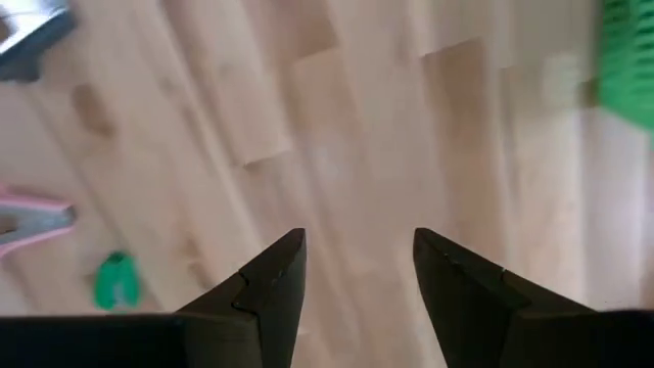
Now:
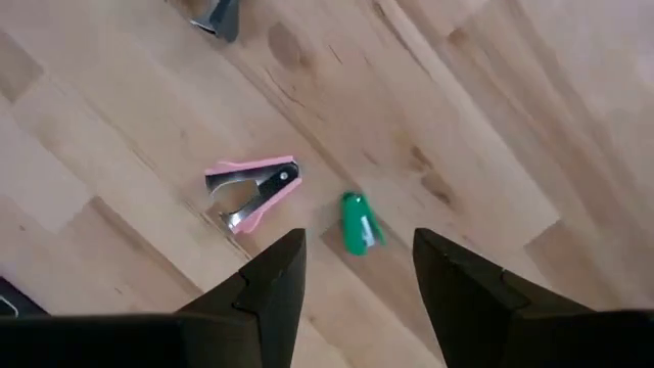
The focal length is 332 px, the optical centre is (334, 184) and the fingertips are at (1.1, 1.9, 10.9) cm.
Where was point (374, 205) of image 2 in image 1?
[142, 269]
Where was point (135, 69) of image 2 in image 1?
out of view
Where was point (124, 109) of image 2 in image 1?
out of view
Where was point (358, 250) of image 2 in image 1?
[106, 304]
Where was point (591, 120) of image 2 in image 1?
[346, 272]
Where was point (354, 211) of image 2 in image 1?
[116, 269]
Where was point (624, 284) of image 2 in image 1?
out of view
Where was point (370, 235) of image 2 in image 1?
[121, 296]
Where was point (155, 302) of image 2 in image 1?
out of view
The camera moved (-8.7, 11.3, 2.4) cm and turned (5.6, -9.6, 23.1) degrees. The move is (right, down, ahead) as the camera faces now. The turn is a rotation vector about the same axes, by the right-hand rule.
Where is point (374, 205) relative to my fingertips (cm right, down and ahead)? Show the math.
Same point in image 1: (142, 269)
Lens distortion: small
With the camera's turn undone = (142, 269) rotated by (-5.6, 9.6, -23.1) degrees = (255, 353)
Disparity in y = 353 − 205 = 148 px
Pixels from centre = 353 − 184 = 169 px
Depth = (focal length × move down − pixels from centre × move ahead) / disparity = (332 × 11.3 − 169 × 2.4) / 148 = (3751.6 − 405.6) / 148 = 3346 / 148 = 22.6 cm
Right of the camera = (x − centre x) × depth / focal length = (374 − 334) × 22.6 / 332 = 2.7 cm
Down from the camera = (y − centre y) × depth / focal length = (205 − 184) × 22.6 / 332 = 1.4 cm
From the fingertips = (right, down, depth) − fingertips = (2.7, 1.4, 22.6) − (1.1, 1.9, 10.9) = (1.6, -0.5, 11.7) cm
Between the fingers? no
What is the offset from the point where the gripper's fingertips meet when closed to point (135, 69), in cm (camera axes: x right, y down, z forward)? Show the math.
Same point in image 1: out of view, so can't triangulate
Depth ≈ 20.0 cm
Right of the camera ≈ -12.2 cm
Down from the camera ≈ -7.1 cm
From the fingertips = (right, down, depth) − fingertips = (-12.2, -7.1, 20.0) − (1.1, 1.9, 10.9) = (-13.3, -9.0, 9.1) cm
Between the fingers? no
